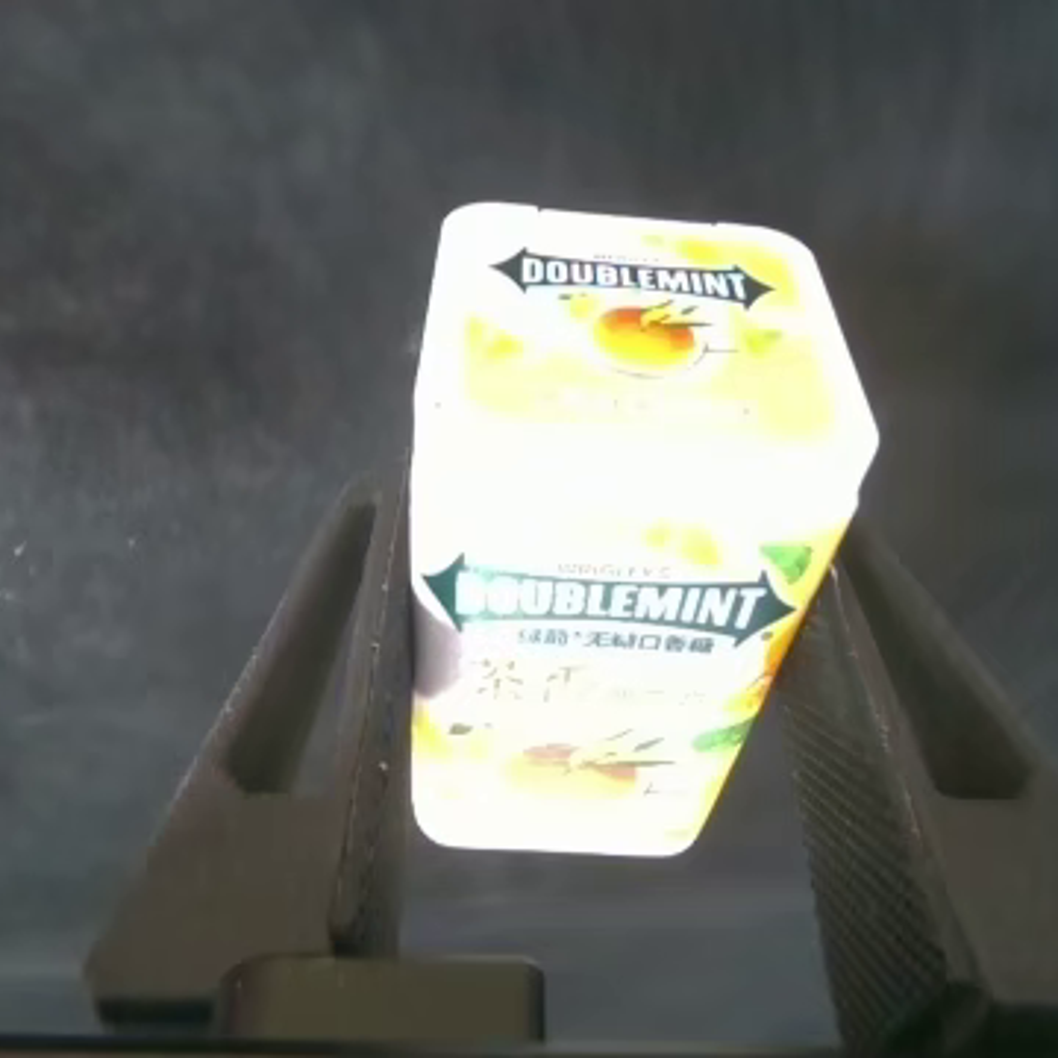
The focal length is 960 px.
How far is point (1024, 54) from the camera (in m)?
0.153
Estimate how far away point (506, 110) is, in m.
0.167
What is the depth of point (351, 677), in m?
0.088
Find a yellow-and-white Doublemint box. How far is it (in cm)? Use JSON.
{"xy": [645, 436], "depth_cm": 8.4}
